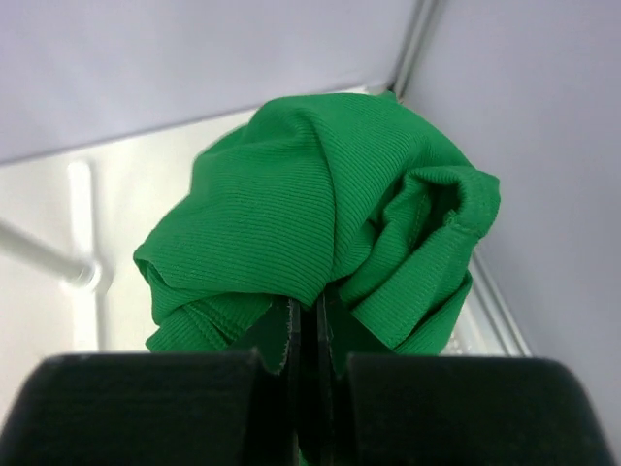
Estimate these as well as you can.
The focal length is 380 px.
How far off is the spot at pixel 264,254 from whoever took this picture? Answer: 4.6 inches.
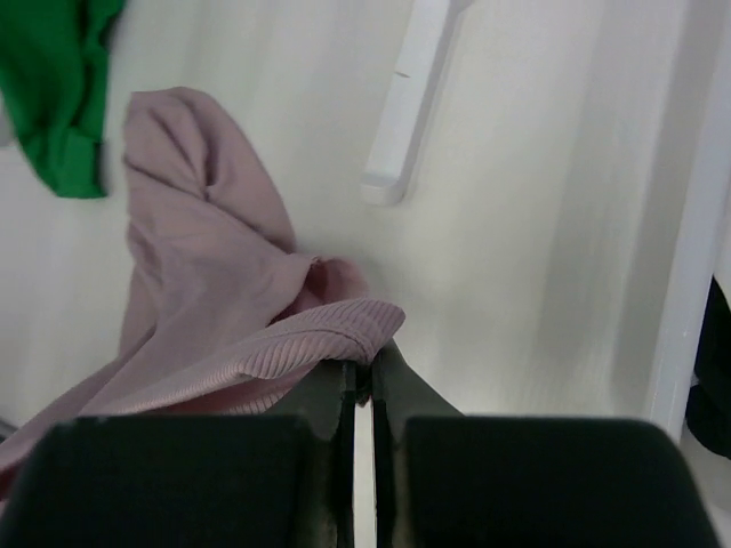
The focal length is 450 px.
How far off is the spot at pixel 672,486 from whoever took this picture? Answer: 1.2 inches.
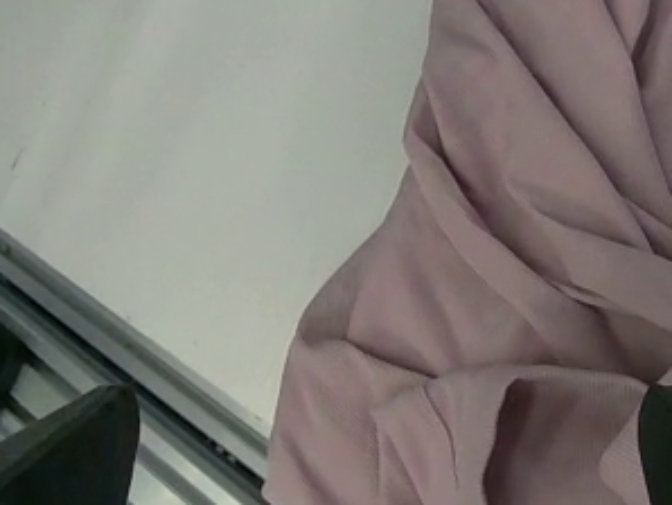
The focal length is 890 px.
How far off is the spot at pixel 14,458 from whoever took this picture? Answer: 4.3 inches.
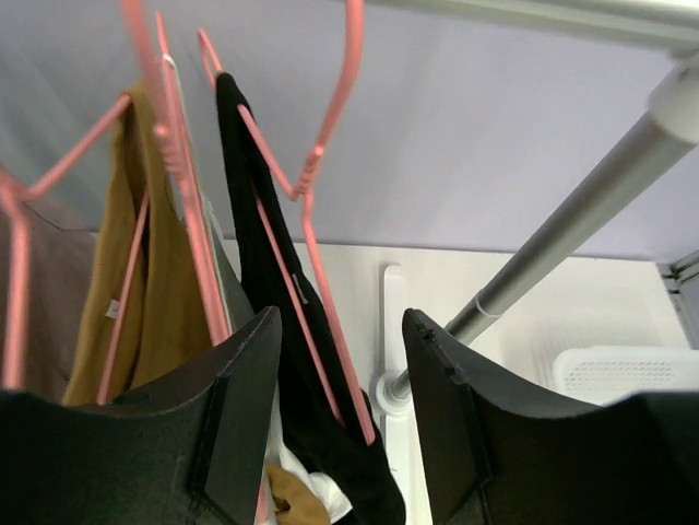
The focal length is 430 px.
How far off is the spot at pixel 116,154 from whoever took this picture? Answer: 10.5 inches.
